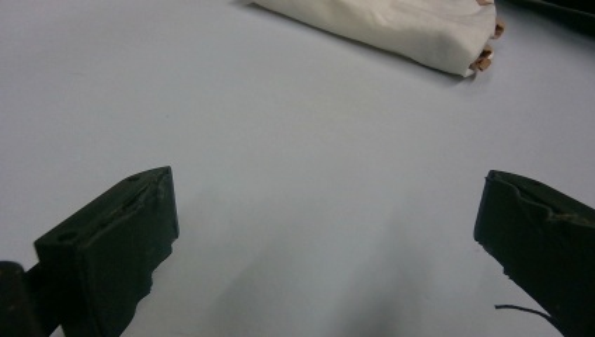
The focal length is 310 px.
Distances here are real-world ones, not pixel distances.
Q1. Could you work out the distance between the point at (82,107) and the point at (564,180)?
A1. Close to 28.7 cm.

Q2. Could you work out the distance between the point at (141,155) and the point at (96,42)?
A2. Close to 13.2 cm.

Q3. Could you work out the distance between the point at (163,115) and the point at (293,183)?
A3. Close to 9.1 cm.

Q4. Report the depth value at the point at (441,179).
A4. That's 16.6 cm.

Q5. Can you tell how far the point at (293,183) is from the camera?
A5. 15.5 cm.

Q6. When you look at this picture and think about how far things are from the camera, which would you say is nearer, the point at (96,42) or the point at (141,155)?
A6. It's the point at (141,155).

